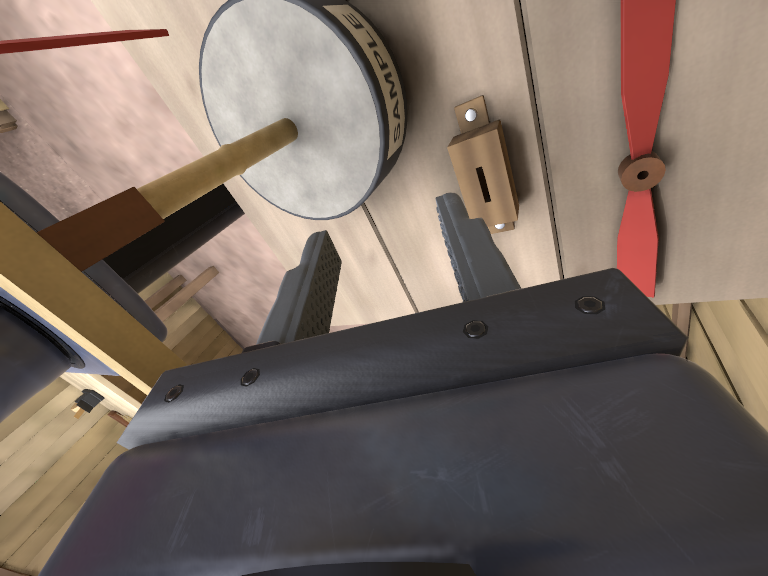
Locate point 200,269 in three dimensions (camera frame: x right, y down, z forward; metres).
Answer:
(-1.175, -0.118, 2.008)

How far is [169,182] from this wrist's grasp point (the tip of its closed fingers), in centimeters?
12.2

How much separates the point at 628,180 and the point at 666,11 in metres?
0.10

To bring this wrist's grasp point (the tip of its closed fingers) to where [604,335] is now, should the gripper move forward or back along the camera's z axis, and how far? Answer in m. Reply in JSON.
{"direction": "back", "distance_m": 0.102}

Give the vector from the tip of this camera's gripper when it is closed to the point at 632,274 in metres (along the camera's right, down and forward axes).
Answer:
(0.232, 0.015, 0.140)

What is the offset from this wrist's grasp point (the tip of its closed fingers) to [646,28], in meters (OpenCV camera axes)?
(0.159, -0.130, 0.038)

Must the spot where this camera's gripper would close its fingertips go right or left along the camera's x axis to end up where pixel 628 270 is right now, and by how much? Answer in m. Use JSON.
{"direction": "right", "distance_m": 0.228}

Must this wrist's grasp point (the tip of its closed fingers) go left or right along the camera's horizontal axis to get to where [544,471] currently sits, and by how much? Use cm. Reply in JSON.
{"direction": "right", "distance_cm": 2.0}

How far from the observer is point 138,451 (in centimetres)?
6.4

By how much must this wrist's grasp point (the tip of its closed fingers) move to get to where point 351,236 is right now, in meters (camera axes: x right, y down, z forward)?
(-0.041, -0.037, 0.238)

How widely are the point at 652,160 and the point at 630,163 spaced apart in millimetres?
13

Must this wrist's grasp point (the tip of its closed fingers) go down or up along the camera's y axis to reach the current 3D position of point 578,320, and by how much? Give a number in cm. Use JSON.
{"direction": "down", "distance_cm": 3.4}

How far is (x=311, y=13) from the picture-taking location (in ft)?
0.66

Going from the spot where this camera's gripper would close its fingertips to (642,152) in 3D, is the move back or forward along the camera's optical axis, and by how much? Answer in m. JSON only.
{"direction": "forward", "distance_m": 0.078}

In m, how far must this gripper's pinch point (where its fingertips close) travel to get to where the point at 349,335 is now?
0.09

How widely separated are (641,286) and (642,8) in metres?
0.22

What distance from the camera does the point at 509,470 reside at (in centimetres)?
4.1

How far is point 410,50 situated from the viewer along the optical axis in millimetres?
247

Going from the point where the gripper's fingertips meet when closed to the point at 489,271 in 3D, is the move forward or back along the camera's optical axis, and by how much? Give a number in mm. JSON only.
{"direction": "back", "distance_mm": 62}

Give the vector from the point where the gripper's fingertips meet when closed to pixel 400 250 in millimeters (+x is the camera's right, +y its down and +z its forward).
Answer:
(19, -18, 226)
